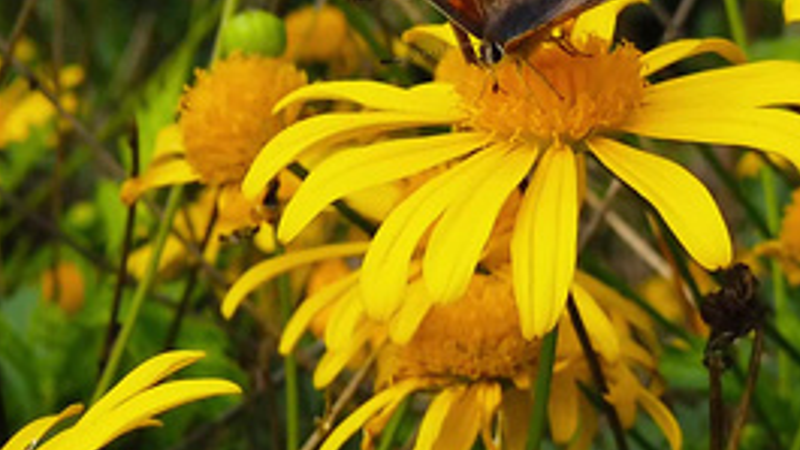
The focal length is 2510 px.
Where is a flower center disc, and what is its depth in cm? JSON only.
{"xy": [553, 95], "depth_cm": 21.9}
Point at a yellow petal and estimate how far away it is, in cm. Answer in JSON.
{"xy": [759, 137], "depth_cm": 20.9}
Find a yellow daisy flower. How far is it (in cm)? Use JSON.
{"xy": [553, 152], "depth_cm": 21.9}
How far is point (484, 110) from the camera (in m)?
0.22
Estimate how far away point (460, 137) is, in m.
0.22
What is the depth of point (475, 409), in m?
0.23
